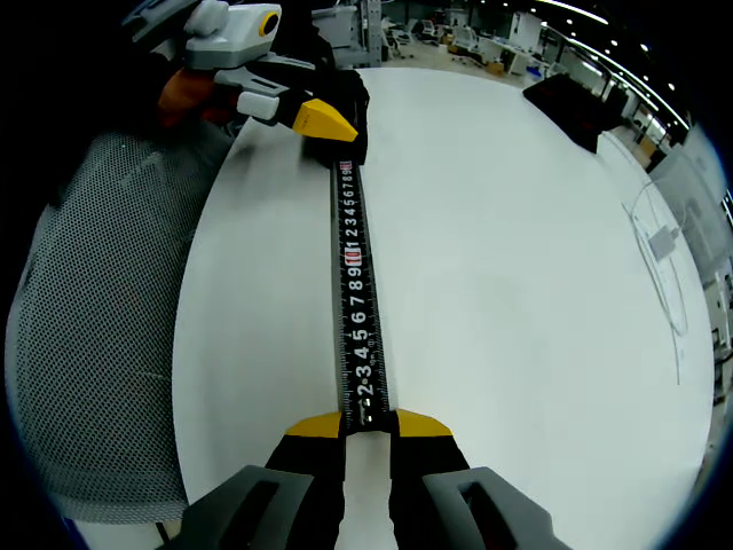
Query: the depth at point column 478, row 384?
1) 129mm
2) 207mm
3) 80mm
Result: 1
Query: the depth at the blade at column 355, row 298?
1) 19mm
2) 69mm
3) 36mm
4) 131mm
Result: 4
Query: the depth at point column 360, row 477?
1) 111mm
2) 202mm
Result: 1
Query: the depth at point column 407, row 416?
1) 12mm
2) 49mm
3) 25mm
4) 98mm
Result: 4
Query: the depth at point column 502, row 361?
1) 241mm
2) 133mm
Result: 2
